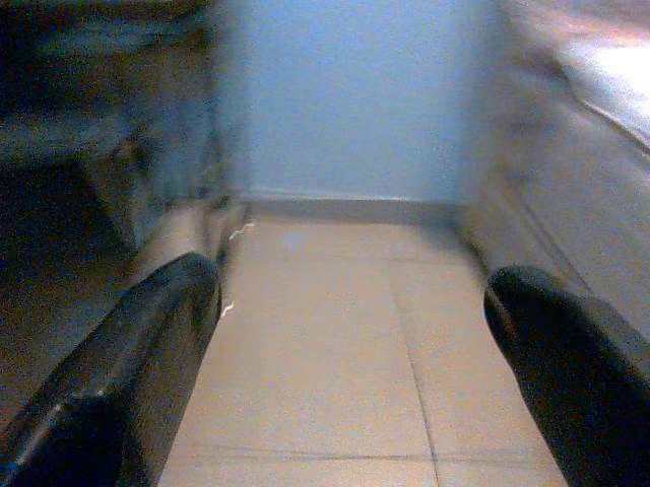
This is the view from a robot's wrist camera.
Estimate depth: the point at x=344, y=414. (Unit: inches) 32
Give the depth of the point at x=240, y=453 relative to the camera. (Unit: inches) 30
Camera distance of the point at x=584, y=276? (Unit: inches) 28
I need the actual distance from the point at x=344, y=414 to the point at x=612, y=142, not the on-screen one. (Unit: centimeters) 67
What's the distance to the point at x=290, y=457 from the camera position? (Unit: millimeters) 748
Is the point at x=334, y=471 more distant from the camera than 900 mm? no
